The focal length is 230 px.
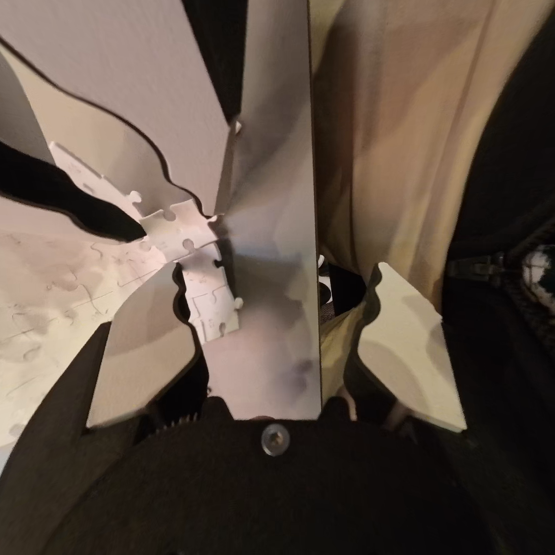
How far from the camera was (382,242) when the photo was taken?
15.7 cm

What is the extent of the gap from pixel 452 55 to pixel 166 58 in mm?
148

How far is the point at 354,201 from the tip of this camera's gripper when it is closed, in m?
0.067

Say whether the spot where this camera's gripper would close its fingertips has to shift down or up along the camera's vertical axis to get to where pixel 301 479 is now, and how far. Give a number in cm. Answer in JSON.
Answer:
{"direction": "down", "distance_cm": 4.8}

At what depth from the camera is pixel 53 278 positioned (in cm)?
11.7

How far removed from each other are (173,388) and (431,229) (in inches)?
5.37

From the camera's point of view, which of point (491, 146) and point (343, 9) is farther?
point (343, 9)

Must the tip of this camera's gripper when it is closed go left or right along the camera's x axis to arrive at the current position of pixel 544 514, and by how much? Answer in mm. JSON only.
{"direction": "right", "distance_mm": 48}

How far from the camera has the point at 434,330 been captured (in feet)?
0.261

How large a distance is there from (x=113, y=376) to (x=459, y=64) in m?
0.196

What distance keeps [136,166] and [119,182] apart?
0.047 feet

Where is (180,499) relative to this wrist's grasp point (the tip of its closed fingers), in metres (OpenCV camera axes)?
(-0.017, 0.050, -0.102)

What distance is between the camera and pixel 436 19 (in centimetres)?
11.5

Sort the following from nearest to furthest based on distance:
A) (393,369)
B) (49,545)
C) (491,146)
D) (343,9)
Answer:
(49,545) < (393,369) < (491,146) < (343,9)

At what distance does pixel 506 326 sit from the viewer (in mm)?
77

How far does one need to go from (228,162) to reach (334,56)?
0.118 metres

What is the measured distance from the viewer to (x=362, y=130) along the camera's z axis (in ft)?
0.455

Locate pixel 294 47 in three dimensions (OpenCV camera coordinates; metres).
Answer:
(0.007, -0.100, 0.101)

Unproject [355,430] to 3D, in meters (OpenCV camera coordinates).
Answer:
(0.017, 0.033, 0.050)

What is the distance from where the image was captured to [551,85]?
0.077 meters

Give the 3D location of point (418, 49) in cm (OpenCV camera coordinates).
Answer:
(7.3, -11.7, 12.0)

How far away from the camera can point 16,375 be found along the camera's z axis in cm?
10.8

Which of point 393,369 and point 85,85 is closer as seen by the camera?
point 85,85

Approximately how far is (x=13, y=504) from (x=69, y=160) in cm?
11.7

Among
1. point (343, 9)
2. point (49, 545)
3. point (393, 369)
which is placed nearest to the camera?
point (49, 545)

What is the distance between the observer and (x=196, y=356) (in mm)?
71
